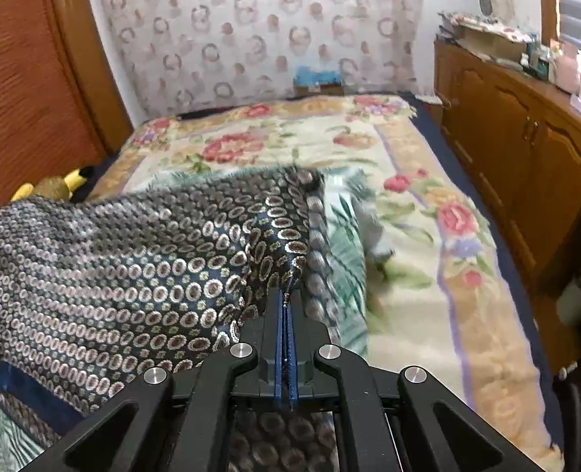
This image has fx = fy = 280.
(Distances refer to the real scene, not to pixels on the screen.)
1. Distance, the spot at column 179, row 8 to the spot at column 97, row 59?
My estimate is 68.8 cm.
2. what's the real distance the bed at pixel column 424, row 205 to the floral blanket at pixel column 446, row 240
Around 12.8 cm, point to point.
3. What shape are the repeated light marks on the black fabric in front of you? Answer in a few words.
Small round rings
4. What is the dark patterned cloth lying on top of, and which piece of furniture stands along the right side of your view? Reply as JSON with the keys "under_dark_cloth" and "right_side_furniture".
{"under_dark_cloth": "a bed with leaf-print and floral bedding", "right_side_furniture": "a wooden cabinet"}
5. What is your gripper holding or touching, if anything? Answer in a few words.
Dark cloth with a ring pattern
